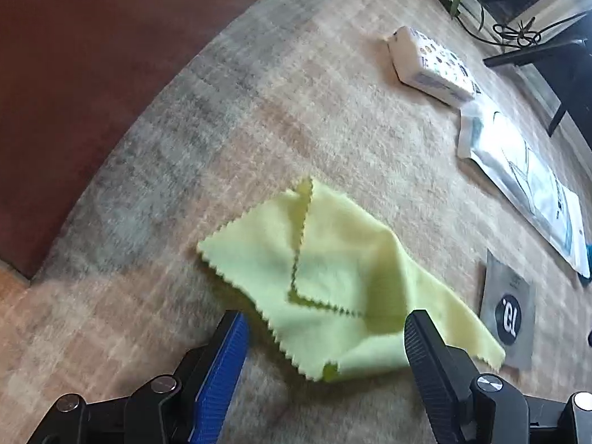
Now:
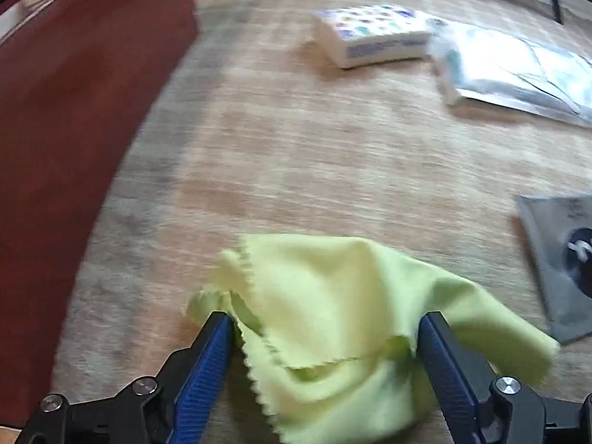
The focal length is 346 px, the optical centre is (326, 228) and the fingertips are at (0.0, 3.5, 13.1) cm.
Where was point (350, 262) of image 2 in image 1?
[378, 242]
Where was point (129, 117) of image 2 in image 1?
[228, 7]
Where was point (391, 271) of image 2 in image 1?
[404, 263]
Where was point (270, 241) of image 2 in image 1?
[335, 193]
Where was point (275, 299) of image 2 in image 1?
[317, 241]
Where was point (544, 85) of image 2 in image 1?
[522, 181]
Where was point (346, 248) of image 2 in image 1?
[378, 231]
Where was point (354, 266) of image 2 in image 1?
[380, 246]
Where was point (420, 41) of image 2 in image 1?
[461, 98]
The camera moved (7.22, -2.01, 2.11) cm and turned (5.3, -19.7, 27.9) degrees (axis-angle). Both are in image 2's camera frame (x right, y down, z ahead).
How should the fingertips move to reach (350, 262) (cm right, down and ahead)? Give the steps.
In image 1: (378, 242)
Lens distortion: small
With the camera's turn undone = (378, 242) rotated by (-5.3, 19.7, -27.9) degrees = (516, 216)
Shift in x = 516 - 350 = 166 px
Pixels from centre = 516 - 326 = 190 px
Depth = (focal length * move right - pixels from centre * move ahead) / shift = (346 * 7.22 - 190 * 2.11) / 166 = (2498.12 - 400.9) / 166 = 2097.22 / 166 = 12.6 cm
Right of the camera = (x - centre x) * depth / focal length = (350 - 326) * 12.6 / 346 = 0.9 cm
Down from the camera = (y - centre y) * depth / focal length = (262 - 228) * 12.6 / 346 = 1.2 cm
Offset = (right, down, depth) - fingertips = (0.9, 1.2, 12.6) - (0.0, 3.5, 13.1) = (0.9, -2.3, -0.5) cm
Would closing now pinch that exact spot? no
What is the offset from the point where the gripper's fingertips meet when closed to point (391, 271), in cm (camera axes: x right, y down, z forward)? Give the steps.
In image 1: (404, 263)
Lens distortion: small
With the camera's turn undone = (404, 263) rotated by (-5.3, 19.7, -27.9) degrees = (560, 223)
Shift in x = 560 - 391 = 169 px
Pixels from centre = 560 - 326 = 234 px
Depth = (focal length * move right - pixels from centre * move ahead) / shift = (346 * 7.22 - 234 * 2.11) / 169 = (2498.12 - 493.74) / 169 = 2004.38 / 169 = 11.9 cm
Right of the camera = (x - centre x) * depth / focal length = (391 - 326) * 11.9 / 346 = 2.2 cm
Down from the camera = (y - centre y) * depth / focal length = (271 - 228) * 11.9 / 346 = 1.5 cm
Offset = (right, down, depth) - fingertips = (2.2, 1.5, 11.9) - (0.0, 3.5, 13.1) = (2.2, -2.0, -1.2) cm
Would closing now pinch that exact spot? no
